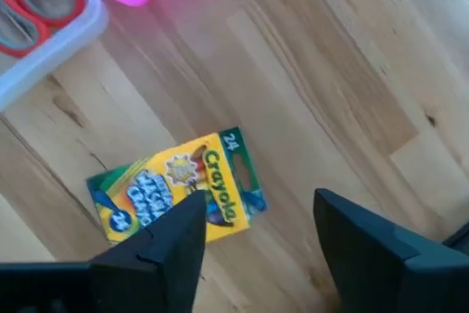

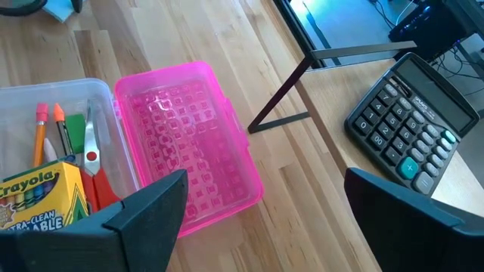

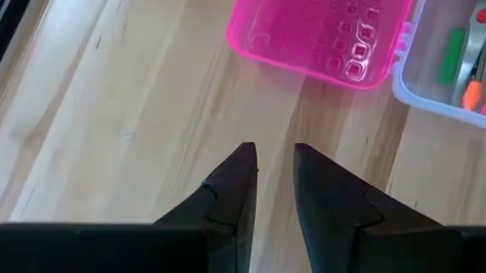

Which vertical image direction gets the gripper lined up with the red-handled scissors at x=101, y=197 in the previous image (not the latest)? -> down
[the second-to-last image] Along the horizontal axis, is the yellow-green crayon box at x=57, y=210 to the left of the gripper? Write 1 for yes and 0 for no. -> 1
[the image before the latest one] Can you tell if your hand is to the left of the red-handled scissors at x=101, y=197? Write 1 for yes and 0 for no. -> 0
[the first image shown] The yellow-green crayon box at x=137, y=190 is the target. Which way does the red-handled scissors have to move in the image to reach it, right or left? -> right
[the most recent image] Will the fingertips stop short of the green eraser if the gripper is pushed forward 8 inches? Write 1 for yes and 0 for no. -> 0
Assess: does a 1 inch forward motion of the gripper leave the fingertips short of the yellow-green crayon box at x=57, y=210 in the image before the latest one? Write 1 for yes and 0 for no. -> 1
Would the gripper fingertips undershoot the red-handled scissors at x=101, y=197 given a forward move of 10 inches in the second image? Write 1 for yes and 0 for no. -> 0
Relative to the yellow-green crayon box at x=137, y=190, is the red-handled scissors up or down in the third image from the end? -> up
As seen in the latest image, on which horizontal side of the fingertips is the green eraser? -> right
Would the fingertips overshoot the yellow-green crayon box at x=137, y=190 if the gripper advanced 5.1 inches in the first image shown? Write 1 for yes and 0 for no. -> 1
